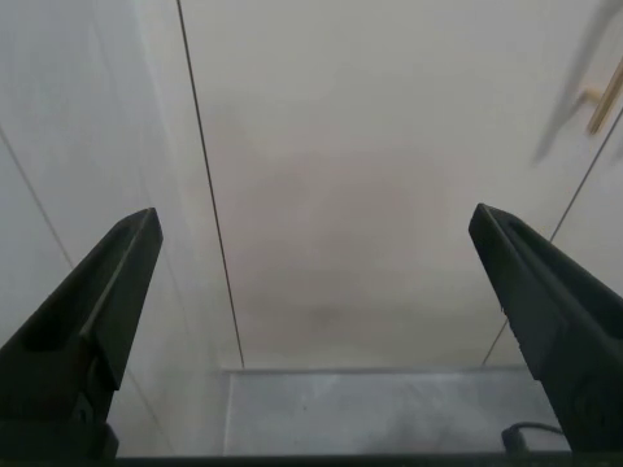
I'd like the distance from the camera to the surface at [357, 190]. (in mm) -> Approximately 441mm.
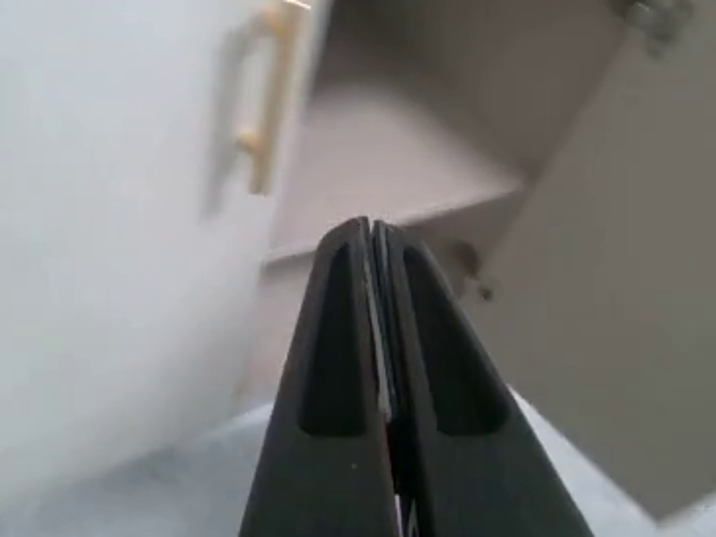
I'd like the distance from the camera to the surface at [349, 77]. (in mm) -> Approximately 837mm.
